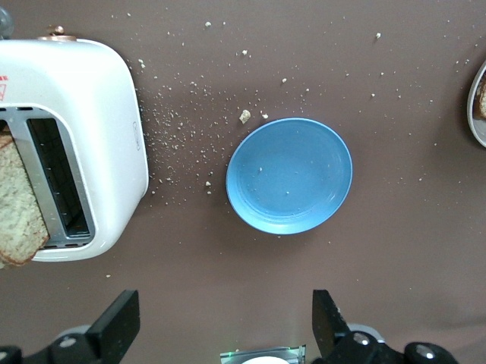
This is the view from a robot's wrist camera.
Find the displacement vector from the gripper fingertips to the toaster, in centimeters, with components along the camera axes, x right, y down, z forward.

(-14.2, -12.8, 9.0)

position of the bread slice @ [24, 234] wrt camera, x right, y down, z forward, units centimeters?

(-20.8, 4.7, 27.4)

